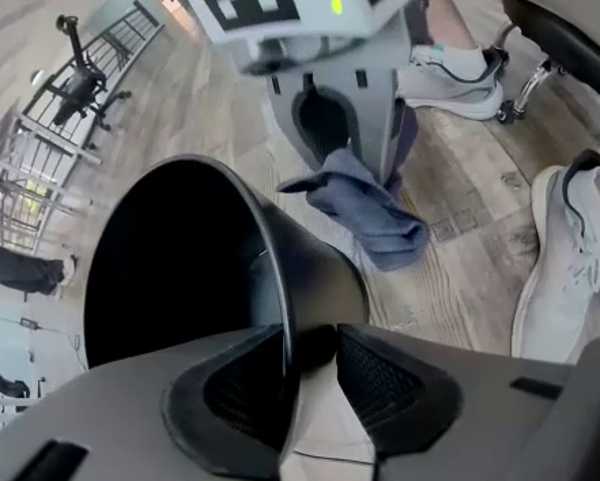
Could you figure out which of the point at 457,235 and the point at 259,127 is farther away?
The point at 259,127
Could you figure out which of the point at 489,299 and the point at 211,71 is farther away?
The point at 211,71
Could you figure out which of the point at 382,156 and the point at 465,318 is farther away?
The point at 465,318
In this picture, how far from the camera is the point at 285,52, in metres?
Approx. 0.084 m
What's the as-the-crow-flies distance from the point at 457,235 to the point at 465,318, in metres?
Approx. 0.117 m
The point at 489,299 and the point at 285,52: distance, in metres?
Approx. 0.347 m
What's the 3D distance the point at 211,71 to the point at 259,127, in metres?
Approx. 0.568 m
